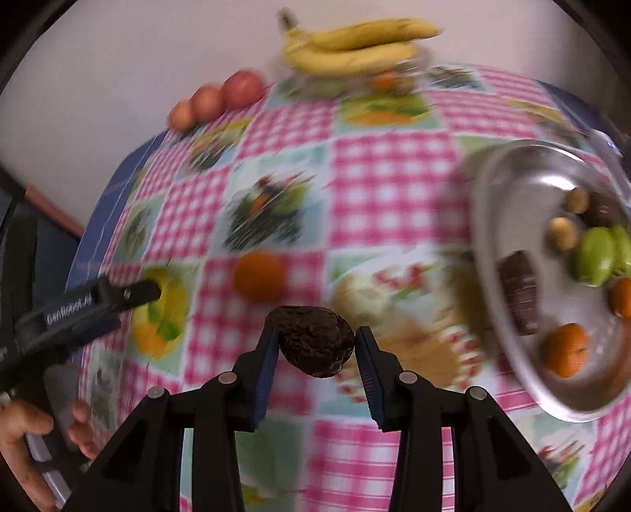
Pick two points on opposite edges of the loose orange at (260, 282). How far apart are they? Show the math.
True span ≈ 3.9 cm
Opposite edges: (260, 250), (260, 304)
Span in the image = 304 − 250 = 54 px
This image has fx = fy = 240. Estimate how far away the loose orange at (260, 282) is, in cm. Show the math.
Depth = focal length × true span ÷ span in the image = 240 × 3.9 ÷ 54 = 17.3 cm
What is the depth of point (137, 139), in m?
0.482
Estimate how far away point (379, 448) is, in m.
0.122
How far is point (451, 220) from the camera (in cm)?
16.4
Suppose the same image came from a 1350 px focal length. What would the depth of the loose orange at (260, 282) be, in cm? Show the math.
Depth = focal length × true span ÷ span in the image = 1350 × 3.9 ÷ 54 = 97.5 cm
